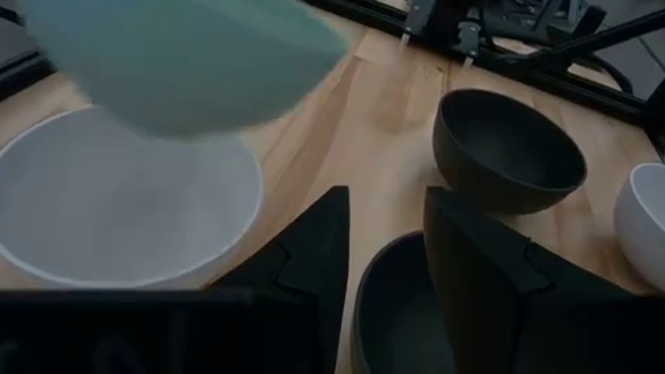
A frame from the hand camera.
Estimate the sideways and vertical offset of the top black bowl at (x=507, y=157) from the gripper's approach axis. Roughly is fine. right by 6 inches, down by 5 inches
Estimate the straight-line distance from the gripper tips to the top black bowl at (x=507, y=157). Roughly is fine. 16 inches
